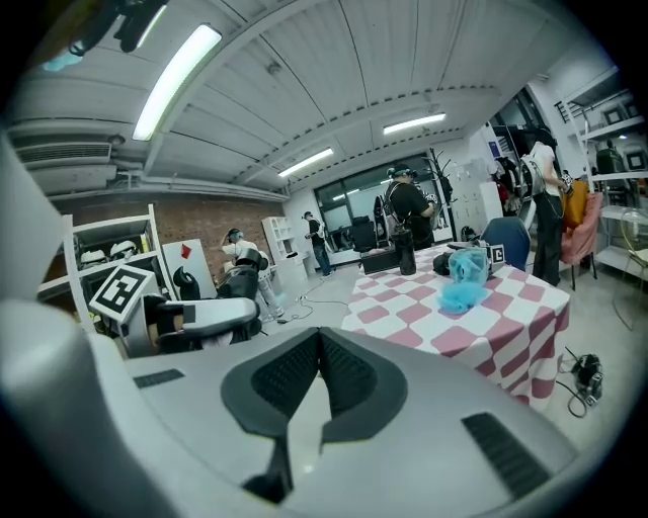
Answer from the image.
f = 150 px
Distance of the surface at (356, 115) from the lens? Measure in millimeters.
1981 millimeters
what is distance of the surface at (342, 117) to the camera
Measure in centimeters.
206.1 centimeters
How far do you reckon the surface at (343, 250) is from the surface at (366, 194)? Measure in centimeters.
183.0 centimeters
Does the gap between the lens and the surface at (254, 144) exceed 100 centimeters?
yes
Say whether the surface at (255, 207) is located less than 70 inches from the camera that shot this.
no
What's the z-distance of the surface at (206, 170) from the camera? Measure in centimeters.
232.8 centimeters
